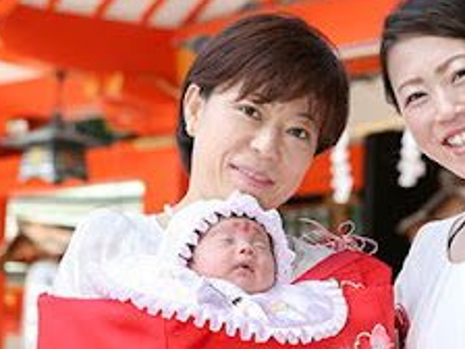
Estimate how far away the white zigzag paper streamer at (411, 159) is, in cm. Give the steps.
Edges: (408, 131), (403, 188)
True span ≈ 32.1 cm
Apparent span = √((408 − 403)² + (188 − 131)²) = 57 px
Focal length ≈ 1580 px
Distance = focal length × true span / apparent span = 1580 × 32.1 / 57 = 889.8 cm
